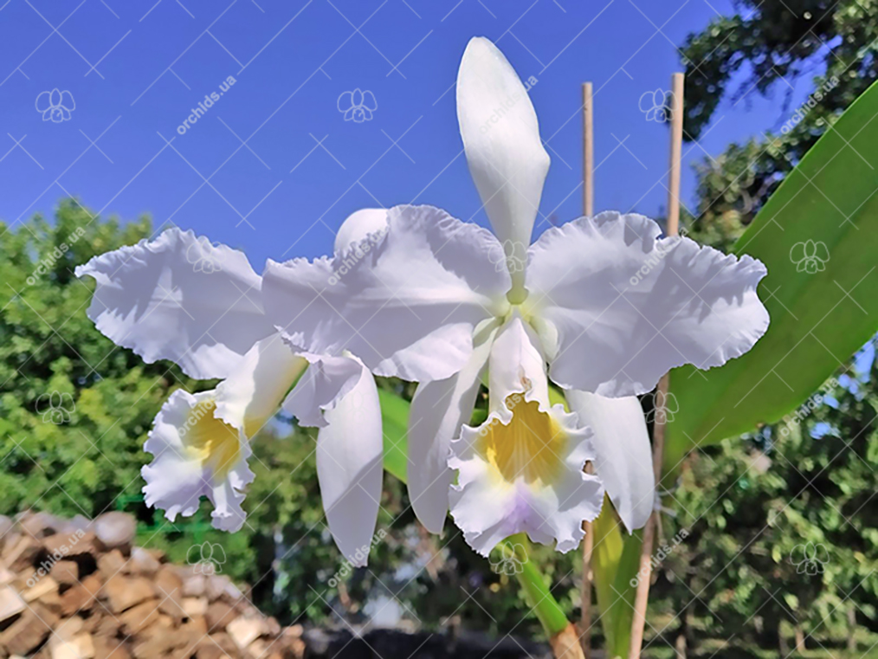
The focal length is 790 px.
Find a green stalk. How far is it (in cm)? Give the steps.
Pixel: (537, 589)
Endpoints: (511, 535), (558, 634)
Apparent size = √((558 - 511)² + (634 - 535)²) = 110 px
Real size ≈ 3.7 cm
Distance = focal length × real size / apparent size = 790 × 3.7 / 110 = 26.6 cm
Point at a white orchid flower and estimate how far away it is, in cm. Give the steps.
Pixel: (523, 330)
Endpoints: (403, 206), (653, 501)
Apparent size = √((653 - 403)² + (501 - 206)²) = 387 px
Real size ≈ 10.7 cm
Distance = focal length × real size / apparent size = 790 × 10.7 / 387 = 21.8 cm
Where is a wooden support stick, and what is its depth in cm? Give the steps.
Pixel: (587, 151)
Endpoints: (587, 82), (587, 216)
Apparent size = 216 - 82 = 134 px
Real size ≈ 4.8 cm
Distance = focal length × real size / apparent size = 790 × 4.8 / 134 = 28.3 cm
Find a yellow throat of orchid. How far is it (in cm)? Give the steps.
Pixel: (523, 443)
Endpoints: (493, 418), (558, 474)
Apparent size = √((558 - 493)² + (474 - 418)²) = 86 px
Real size ≈ 2.5 cm
Distance = focal length × real size / apparent size = 790 × 2.5 / 86 = 23.0 cm
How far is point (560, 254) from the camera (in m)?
0.22
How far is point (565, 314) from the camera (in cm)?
22.6
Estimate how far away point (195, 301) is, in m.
0.25
